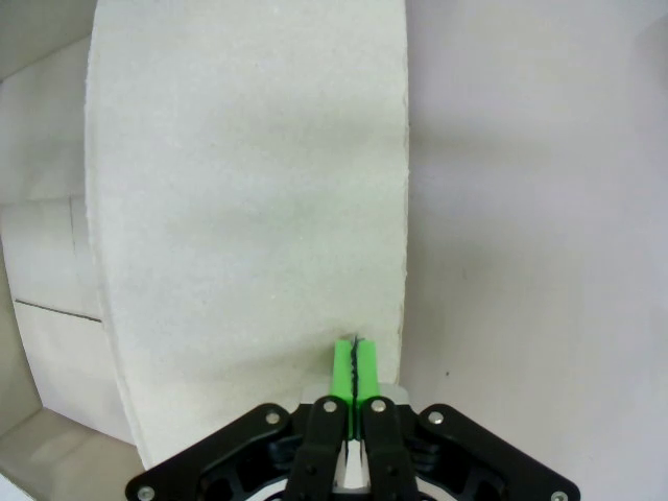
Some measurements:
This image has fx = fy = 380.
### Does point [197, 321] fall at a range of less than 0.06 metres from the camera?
No

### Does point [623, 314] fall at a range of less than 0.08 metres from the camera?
No

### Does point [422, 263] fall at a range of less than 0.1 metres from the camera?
No

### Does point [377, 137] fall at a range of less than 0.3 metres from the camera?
Yes

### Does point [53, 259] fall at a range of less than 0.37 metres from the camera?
Yes

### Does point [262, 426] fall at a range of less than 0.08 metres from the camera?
No

